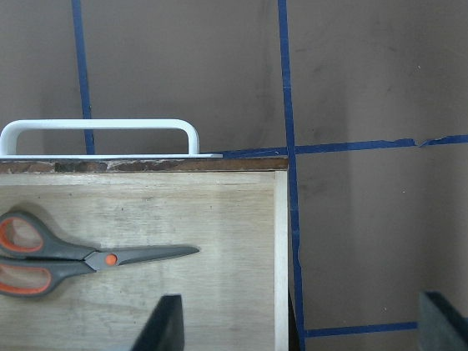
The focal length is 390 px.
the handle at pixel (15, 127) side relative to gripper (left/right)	left
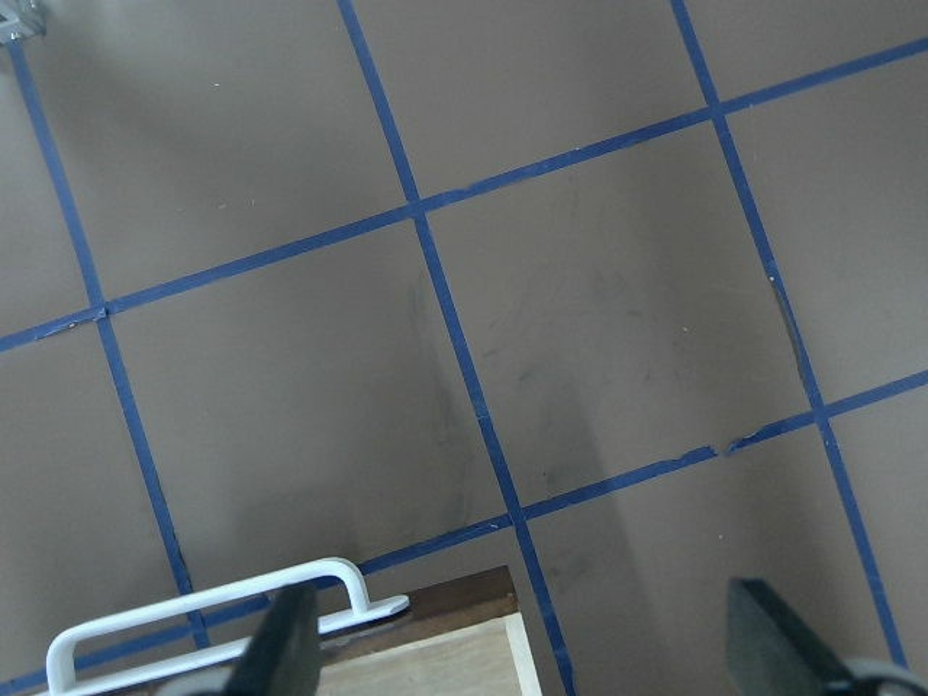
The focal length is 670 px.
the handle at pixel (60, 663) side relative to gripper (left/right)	left
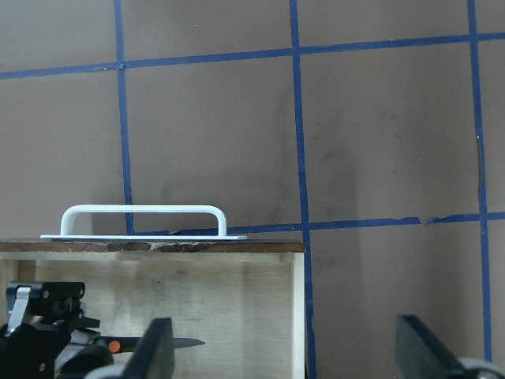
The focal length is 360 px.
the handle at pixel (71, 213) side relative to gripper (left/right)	left
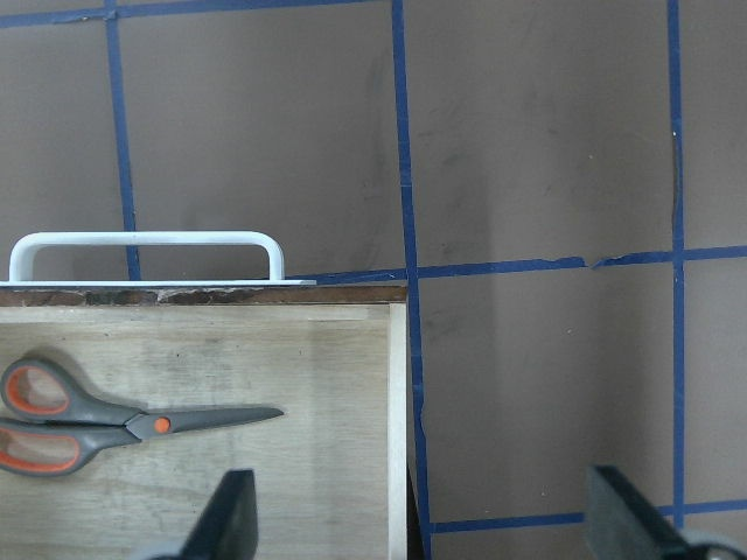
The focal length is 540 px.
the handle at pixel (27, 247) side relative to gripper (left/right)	left
